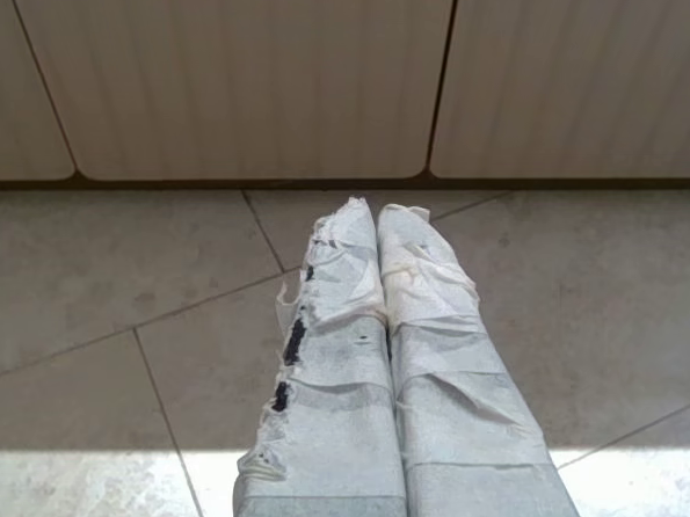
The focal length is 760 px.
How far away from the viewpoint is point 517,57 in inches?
31.31

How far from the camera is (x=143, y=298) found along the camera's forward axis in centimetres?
88.5

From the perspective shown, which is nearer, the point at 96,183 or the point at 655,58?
the point at 655,58

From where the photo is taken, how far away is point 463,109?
0.852m

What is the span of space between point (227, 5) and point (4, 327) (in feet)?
1.456

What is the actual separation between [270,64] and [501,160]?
31.4 centimetres

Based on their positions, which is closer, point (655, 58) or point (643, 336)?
point (655, 58)

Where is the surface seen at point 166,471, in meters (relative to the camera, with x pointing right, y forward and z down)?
(-0.182, 0.760, 0.217)

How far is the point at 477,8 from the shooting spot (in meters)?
0.744

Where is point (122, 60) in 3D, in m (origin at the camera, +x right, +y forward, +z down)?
(-0.228, 0.773, -0.202)

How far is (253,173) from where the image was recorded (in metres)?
0.926

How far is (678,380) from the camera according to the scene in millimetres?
843

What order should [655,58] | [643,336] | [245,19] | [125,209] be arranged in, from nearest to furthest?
[245,19], [655,58], [643,336], [125,209]

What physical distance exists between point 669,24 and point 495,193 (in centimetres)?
30.3

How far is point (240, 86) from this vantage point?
2.659 ft

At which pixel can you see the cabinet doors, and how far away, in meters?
(240, 14), 0.735 meters

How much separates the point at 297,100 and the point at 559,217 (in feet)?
1.240

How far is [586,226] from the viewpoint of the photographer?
38.27 inches
